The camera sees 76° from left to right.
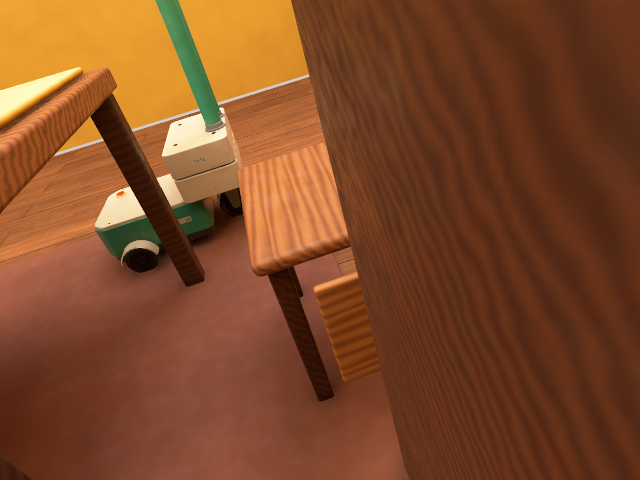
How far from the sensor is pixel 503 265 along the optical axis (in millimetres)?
136

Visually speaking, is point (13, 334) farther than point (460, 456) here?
Yes

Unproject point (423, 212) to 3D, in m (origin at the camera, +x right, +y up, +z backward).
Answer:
(0.050, 0.013, -0.198)

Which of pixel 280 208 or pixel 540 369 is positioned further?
pixel 280 208

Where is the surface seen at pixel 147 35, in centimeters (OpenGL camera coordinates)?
(-139.5, 165.4, -332.5)

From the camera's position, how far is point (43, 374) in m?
1.27

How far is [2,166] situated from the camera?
54.8 cm

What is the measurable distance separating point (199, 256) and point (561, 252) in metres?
1.61

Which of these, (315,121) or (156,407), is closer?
(156,407)

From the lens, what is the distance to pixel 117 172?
9.053 feet

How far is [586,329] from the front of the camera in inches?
4.11

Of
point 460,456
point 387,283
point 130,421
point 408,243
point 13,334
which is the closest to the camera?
point 408,243

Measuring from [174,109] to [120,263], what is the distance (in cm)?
234.9

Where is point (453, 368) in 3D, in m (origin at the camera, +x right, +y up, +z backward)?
(0.077, -0.074, -0.236)

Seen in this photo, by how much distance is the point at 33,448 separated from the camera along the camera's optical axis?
3.457 feet

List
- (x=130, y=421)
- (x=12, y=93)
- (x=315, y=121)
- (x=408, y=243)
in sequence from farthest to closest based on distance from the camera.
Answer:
(x=315, y=121), (x=130, y=421), (x=12, y=93), (x=408, y=243)

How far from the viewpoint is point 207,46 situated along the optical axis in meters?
3.46

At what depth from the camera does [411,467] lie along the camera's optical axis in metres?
0.67

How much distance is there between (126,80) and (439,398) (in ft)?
12.72

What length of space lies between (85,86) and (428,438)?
99.4cm

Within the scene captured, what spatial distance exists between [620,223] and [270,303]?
124.5 centimetres

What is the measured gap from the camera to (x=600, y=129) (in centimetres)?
8.0

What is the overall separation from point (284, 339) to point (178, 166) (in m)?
0.73
